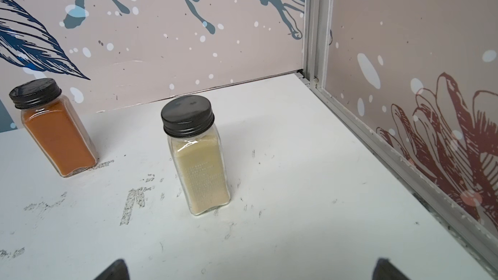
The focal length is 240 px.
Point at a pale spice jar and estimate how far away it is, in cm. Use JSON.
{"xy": [191, 131], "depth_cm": 19.6}
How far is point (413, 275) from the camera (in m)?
0.19
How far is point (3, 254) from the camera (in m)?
0.23
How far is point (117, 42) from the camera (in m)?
0.42
